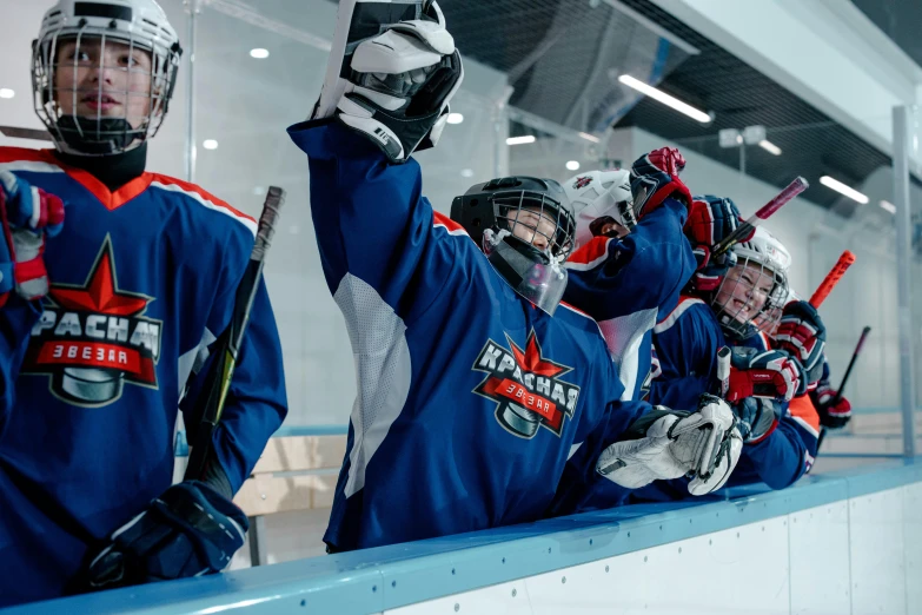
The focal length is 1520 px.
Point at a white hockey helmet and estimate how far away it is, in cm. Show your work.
Location: (754, 286)
Opposite edges: (736, 337), (771, 235)
Size in pixels = √((771 − 736)² + (337 − 235)²) = 108 px
True size ≈ 29.4 cm
Depth = focal length × true size ÷ size in pixels = 1520 × 29.4 ÷ 108 = 413.8 cm
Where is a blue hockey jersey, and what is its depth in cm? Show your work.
Location: (440, 359)
Opposite edges: (335, 123), (511, 522)
Size in pixels = √((511 − 335)² + (522 − 123)²) = 436 px
True size ≈ 83.6 cm
Depth = focal length × true size ÷ size in pixels = 1520 × 83.6 ÷ 436 = 291.4 cm
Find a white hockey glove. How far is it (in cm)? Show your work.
Location: (677, 448)
Opposite edges: (596, 467), (738, 435)
Size in pixels = √((738 − 596)² + (467 − 435)²) = 146 px
True size ≈ 29.4 cm
Depth = focal length × true size ÷ size in pixels = 1520 × 29.4 ÷ 146 = 306.1 cm
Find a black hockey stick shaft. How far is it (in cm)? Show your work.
Location: (232, 339)
Opposite edges: (190, 478), (277, 189)
Size in pixels = √((277 − 190)² + (478 − 189)²) = 302 px
True size ≈ 51.4 cm
Depth = focal length × true size ÷ size in pixels = 1520 × 51.4 ÷ 302 = 258.7 cm
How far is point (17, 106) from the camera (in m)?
4.319
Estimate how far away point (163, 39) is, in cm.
262.4
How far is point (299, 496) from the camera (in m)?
5.344
